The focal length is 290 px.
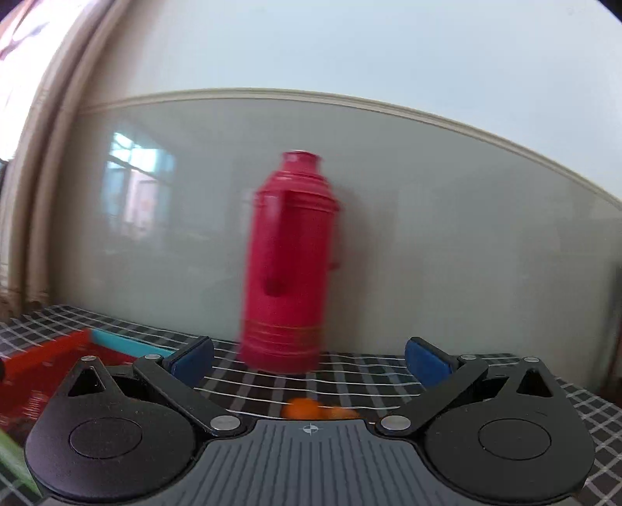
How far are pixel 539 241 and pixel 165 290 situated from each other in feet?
3.05

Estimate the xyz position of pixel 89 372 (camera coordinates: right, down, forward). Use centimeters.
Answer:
(-6.9, 3.2, 6.8)

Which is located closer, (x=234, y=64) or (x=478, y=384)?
(x=478, y=384)

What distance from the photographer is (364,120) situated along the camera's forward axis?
1.878 ft

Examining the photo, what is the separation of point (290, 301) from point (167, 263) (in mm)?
309

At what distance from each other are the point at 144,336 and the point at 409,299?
0.54 m

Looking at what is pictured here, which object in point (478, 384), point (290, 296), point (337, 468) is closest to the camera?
point (337, 468)

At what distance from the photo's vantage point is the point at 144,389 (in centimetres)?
7.4

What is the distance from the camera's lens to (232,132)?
0.56 metres

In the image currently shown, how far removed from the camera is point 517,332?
0.60 m

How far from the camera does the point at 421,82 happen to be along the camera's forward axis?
57.6 cm

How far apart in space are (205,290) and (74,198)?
452mm

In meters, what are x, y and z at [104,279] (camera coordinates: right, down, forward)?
(-0.481, 0.024, 0.562)

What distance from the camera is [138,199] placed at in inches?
22.10

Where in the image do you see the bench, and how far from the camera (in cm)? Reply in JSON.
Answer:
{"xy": [350, 385], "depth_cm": 41.1}

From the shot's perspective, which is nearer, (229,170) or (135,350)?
(135,350)

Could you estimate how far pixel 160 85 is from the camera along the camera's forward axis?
55.6 centimetres

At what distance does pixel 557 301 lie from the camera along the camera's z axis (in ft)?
1.97
